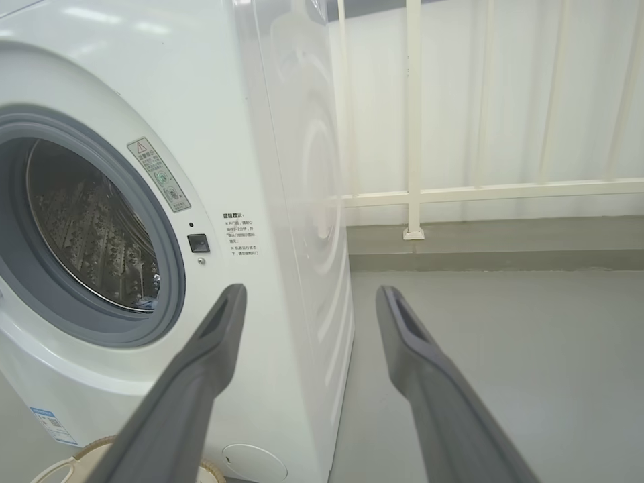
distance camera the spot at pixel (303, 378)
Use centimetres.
Approximately 40.0 centimetres
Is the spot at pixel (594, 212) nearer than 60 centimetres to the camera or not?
No
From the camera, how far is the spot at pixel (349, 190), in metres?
Approximately 1.289 metres
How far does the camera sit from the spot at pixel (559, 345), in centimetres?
Approximately 77.3 centimetres
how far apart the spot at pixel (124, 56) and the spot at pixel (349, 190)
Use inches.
Approximately 41.2 inches
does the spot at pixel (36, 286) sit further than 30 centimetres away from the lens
Yes
